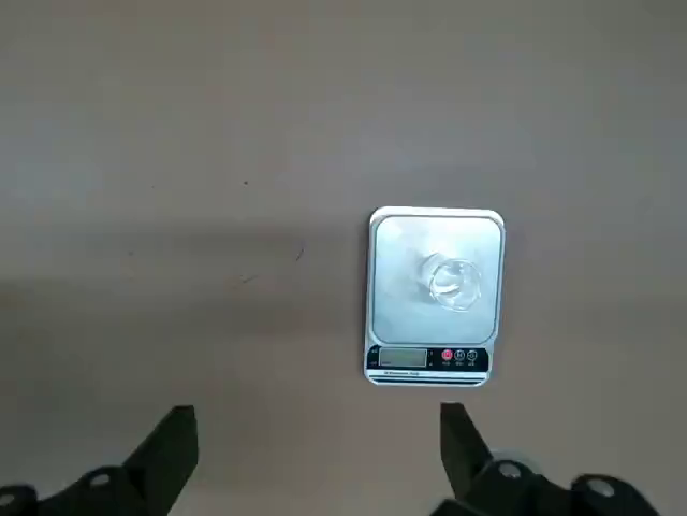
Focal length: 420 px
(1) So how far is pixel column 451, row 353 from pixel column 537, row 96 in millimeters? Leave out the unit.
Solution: 297
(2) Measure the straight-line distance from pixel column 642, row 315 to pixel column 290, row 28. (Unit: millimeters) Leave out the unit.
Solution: 515
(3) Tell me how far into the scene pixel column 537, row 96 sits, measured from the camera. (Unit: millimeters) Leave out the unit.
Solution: 449
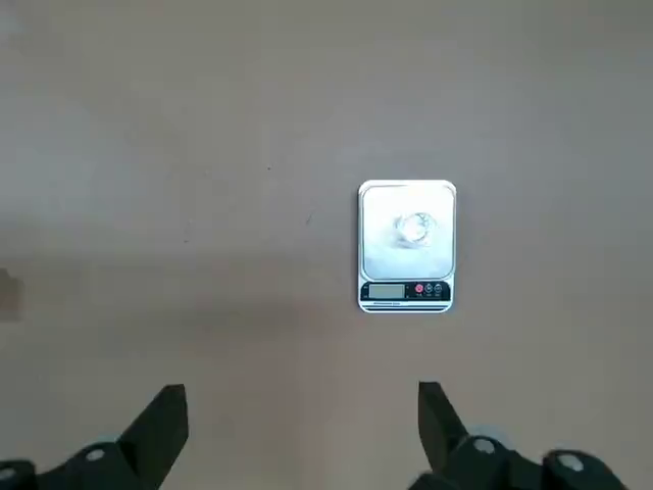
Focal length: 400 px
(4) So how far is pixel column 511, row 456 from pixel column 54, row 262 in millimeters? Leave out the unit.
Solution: 717
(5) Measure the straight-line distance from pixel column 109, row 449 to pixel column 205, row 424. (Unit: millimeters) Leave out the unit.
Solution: 623
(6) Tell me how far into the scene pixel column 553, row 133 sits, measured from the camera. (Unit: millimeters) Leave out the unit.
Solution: 600
